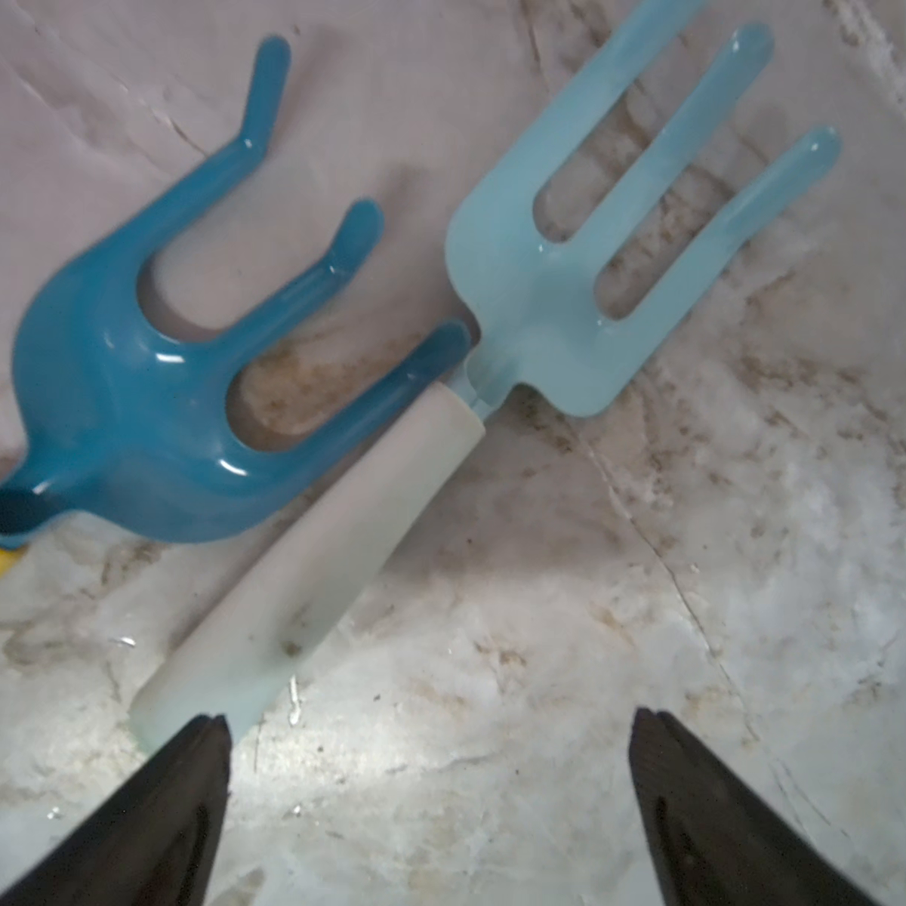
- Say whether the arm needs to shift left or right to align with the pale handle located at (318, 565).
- left
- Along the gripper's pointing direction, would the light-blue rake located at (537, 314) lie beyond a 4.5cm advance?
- yes
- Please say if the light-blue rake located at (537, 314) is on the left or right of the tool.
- right
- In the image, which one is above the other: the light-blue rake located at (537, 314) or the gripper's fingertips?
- the light-blue rake located at (537, 314)
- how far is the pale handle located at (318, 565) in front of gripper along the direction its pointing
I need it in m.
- 0.030m
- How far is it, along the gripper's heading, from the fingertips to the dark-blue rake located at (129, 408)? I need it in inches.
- 1.9in
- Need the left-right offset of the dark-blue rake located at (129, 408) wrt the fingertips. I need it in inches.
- 2.9in to the left
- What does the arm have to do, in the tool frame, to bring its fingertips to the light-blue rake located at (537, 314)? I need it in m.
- 0.025m to the right, 0.059m up, 0.068m forward
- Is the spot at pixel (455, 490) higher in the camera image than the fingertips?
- yes
